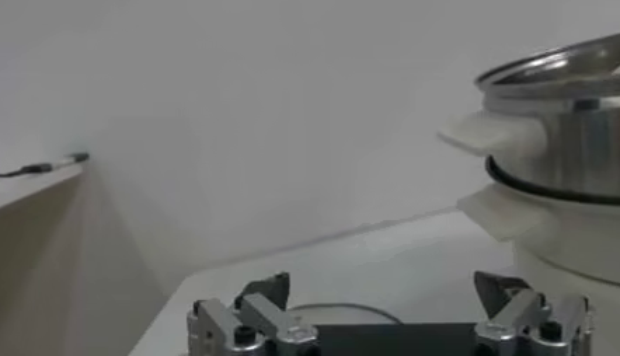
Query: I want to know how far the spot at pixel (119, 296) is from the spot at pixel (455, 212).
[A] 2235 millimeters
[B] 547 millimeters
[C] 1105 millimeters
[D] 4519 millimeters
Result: B
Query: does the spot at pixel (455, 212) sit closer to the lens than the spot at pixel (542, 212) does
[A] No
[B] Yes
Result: A
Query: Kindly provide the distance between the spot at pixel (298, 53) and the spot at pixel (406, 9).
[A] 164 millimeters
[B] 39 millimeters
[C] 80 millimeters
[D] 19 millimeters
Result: A
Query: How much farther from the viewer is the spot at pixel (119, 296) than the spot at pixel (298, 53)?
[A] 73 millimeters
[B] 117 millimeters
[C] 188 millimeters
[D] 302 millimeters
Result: B
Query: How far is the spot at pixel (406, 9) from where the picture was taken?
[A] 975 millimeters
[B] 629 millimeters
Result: B
